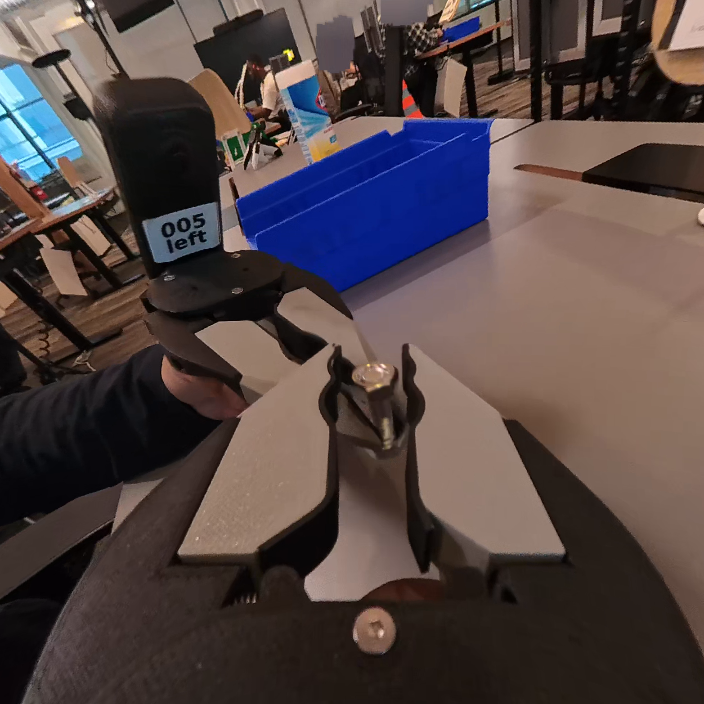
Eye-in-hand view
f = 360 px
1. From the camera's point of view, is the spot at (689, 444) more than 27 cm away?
no
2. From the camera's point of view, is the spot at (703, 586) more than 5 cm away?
yes
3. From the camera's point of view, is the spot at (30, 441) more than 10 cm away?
yes
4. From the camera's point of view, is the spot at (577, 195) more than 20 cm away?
yes
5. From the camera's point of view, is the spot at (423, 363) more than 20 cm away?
no
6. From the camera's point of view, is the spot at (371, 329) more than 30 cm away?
yes
